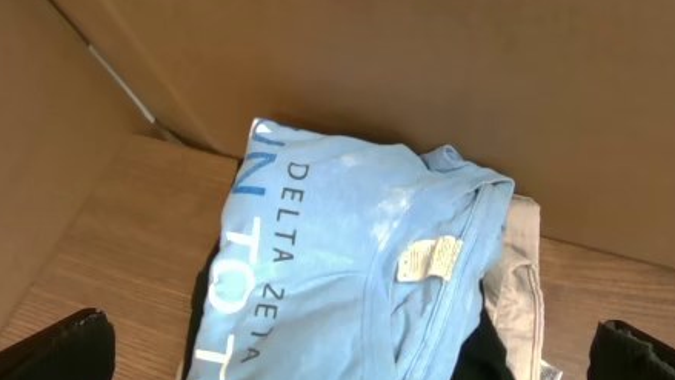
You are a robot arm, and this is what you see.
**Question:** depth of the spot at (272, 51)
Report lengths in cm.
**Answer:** Around 34.6 centimeters

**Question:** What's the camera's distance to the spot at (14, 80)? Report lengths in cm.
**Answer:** Around 43.3 centimeters

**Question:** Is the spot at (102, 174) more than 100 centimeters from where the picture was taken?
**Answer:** Nope

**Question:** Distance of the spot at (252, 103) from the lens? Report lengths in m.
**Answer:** Around 0.429 meters

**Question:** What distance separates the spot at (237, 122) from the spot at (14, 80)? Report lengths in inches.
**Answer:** Around 7.5 inches

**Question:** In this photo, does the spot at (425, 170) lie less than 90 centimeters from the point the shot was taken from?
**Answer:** Yep

